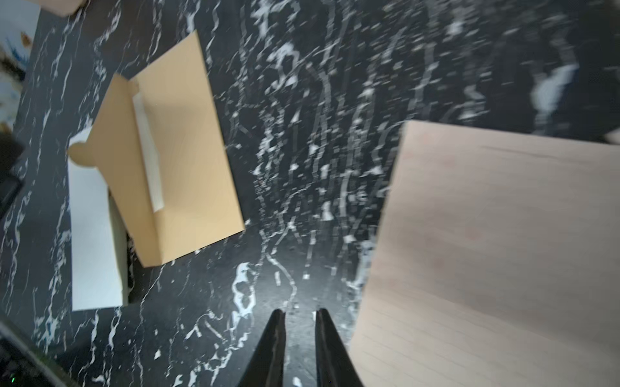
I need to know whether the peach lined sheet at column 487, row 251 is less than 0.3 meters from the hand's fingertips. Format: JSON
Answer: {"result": true}
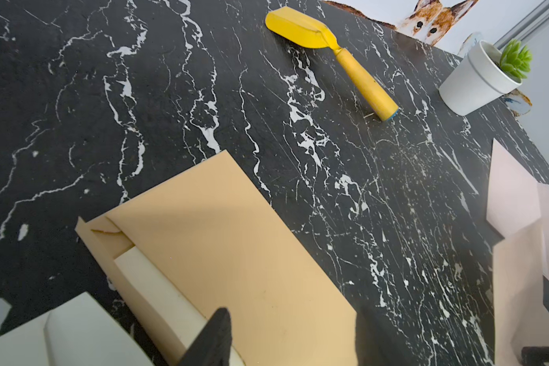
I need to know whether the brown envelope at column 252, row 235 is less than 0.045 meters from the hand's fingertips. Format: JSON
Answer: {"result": false}
